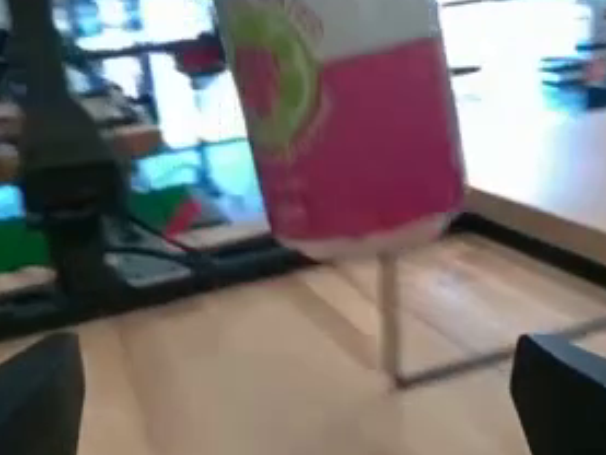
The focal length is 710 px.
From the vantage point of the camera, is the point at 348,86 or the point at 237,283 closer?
the point at 348,86

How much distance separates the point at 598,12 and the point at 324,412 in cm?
412.4

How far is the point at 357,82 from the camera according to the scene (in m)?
0.195

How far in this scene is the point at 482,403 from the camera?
418mm

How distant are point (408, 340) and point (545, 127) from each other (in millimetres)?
172

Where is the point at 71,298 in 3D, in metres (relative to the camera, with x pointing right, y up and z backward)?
(-0.196, -0.060, -0.589)

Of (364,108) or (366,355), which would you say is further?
(366,355)

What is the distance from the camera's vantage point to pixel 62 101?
548mm

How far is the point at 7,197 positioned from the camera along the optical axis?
4.864 ft

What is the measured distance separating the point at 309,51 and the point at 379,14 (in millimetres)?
21

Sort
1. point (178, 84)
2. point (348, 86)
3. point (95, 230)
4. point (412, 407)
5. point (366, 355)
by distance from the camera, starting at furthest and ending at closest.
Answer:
point (178, 84)
point (95, 230)
point (366, 355)
point (412, 407)
point (348, 86)

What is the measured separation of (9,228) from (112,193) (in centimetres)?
97.7

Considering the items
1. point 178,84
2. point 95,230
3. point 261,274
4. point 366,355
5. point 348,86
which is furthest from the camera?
point 178,84

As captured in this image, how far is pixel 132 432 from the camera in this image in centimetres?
42.2

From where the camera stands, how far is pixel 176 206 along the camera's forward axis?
159.2 cm

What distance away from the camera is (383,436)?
39.7 cm

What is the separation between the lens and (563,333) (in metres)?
0.489

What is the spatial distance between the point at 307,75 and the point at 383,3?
0.027 m

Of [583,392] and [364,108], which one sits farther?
[364,108]

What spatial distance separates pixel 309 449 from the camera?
0.390 meters

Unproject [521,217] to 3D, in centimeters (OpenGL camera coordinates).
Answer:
(8.7, 0.4, -29.2)

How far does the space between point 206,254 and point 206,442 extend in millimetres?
277

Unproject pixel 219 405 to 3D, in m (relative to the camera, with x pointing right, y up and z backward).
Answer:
(-0.053, -0.112, -0.444)
